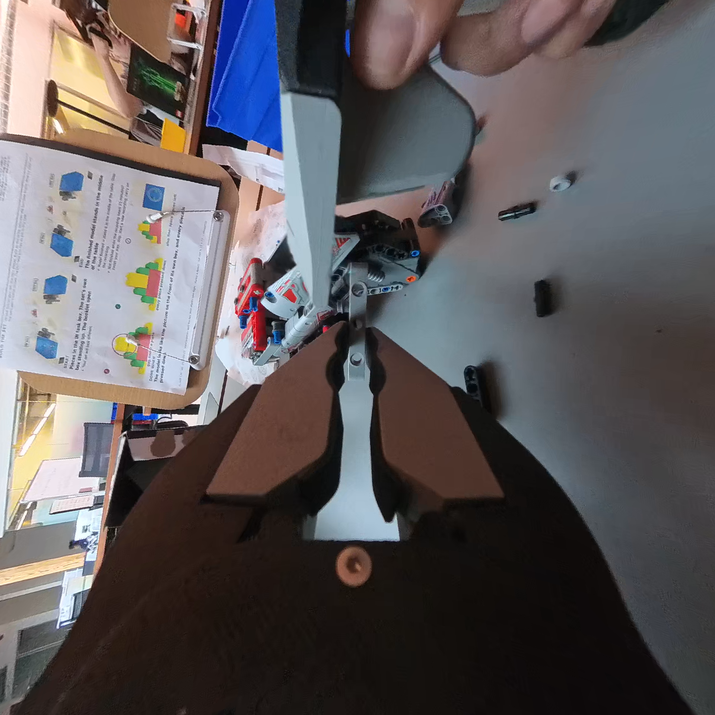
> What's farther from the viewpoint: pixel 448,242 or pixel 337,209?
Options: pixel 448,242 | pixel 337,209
pixel 337,209
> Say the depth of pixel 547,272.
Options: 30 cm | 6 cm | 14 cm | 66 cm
14 cm
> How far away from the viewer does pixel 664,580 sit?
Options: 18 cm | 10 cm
10 cm
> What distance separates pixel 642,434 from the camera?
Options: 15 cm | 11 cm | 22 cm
11 cm
